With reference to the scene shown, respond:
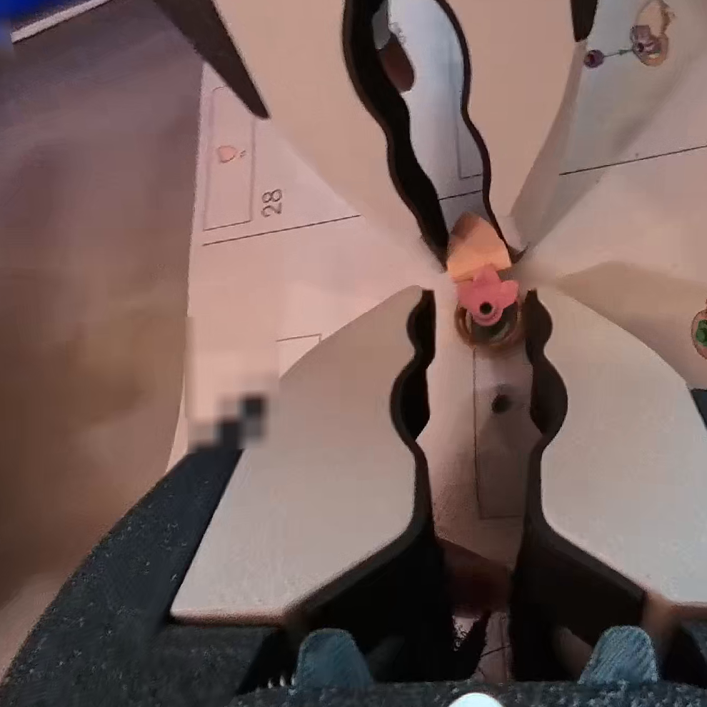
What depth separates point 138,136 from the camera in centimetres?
22.4

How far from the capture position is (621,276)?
0.447ft

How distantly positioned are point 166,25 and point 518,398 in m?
0.195

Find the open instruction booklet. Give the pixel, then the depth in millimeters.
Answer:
(644, 241), 135 millimeters

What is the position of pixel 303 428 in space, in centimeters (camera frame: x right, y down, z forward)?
(-0.6, 1.1, 9.2)

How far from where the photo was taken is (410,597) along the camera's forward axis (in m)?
0.076

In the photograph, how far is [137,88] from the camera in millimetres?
230

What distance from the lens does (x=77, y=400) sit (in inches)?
8.11

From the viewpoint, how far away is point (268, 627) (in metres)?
0.067

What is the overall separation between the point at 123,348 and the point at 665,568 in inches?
7.02

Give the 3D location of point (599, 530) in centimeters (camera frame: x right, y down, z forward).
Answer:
(3.1, 2.2, 6.7)

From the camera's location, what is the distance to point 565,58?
0.104 metres

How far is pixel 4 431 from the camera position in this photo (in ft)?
0.708
